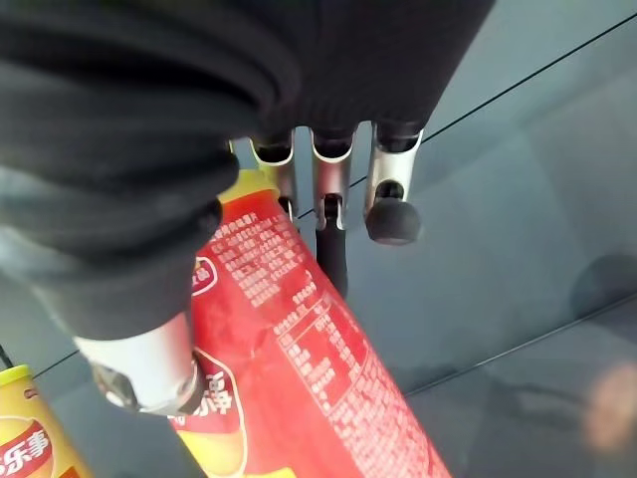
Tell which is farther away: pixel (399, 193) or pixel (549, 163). pixel (549, 163)
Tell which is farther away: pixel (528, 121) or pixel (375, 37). pixel (528, 121)
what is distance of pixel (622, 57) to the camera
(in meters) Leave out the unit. 0.242
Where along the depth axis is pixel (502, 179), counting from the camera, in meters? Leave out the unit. 0.270
